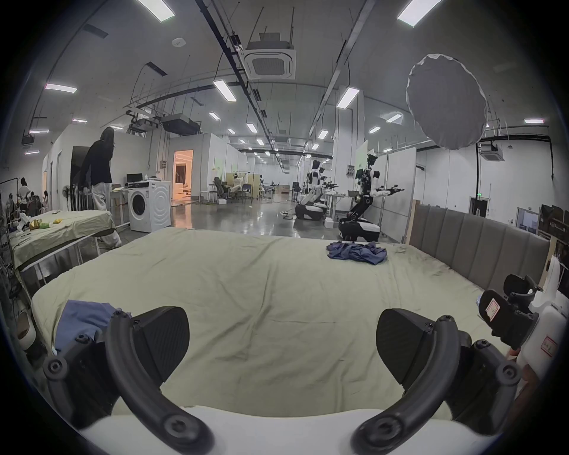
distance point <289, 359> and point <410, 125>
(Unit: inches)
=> 389.1 in
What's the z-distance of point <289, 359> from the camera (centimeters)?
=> 27.3 cm
